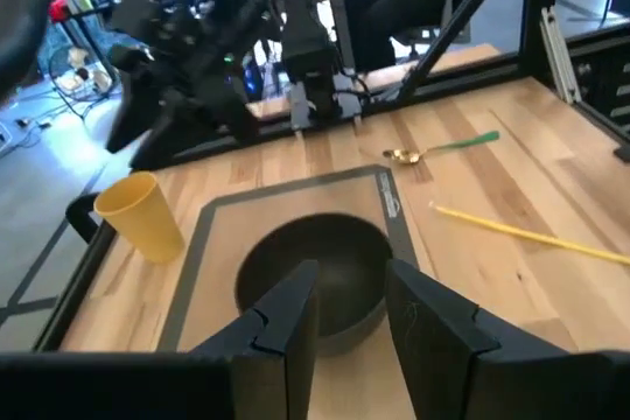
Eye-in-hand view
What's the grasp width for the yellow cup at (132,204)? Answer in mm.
69 mm
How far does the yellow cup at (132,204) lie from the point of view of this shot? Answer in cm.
45.2 cm
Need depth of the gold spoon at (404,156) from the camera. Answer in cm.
56.5 cm
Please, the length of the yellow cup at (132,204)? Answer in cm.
12.3 cm
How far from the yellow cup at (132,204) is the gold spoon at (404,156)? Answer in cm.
37.7 cm
